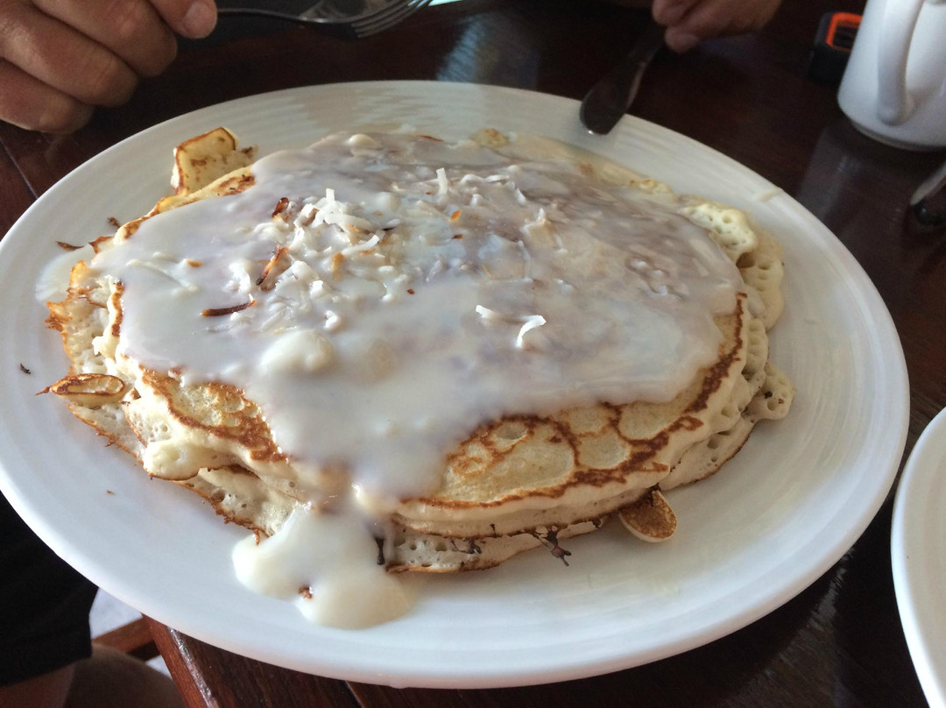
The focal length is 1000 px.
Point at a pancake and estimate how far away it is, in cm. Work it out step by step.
Pixel: (496, 447)
Opposite edges: (47, 322), (763, 350)
Apparent span = √((763 - 47)² + (350 - 322)²) = 717 px
True span ≈ 19.1 cm
Depth = focal length × true span / apparent span = 1000 × 19.1 / 717 = 26.6 cm
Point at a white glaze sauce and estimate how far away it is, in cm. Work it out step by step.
Pixel: (418, 309)
Opposite edges: (125, 333), (740, 281)
Apparent span = √((740 - 125)² + (333 - 281)²) = 617 px
True span ≈ 17.0 cm
Depth = focal length × true span / apparent span = 1000 × 17.0 / 617 = 27.6 cm
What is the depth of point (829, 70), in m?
0.483
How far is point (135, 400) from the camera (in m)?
0.260
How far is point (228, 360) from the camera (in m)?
0.257
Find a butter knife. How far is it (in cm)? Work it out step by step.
Pixel: (619, 83)
Opposite edges: (589, 130), (661, 25)
Apparent span = √((661 - 589)² + (130 - 25)²) = 127 px
True span ≈ 5.3 cm
Depth = focal length × true span / apparent span = 1000 × 5.3 / 127 = 41.7 cm
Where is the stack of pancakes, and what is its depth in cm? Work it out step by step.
Pixel: (473, 475)
Opposite edges: (53, 390), (785, 413)
Apparent span = √((785 - 53)² + (413 - 390)²) = 732 px
True span ≈ 18.8 cm
Depth = focal length × true span / apparent span = 1000 × 18.8 / 732 = 25.7 cm
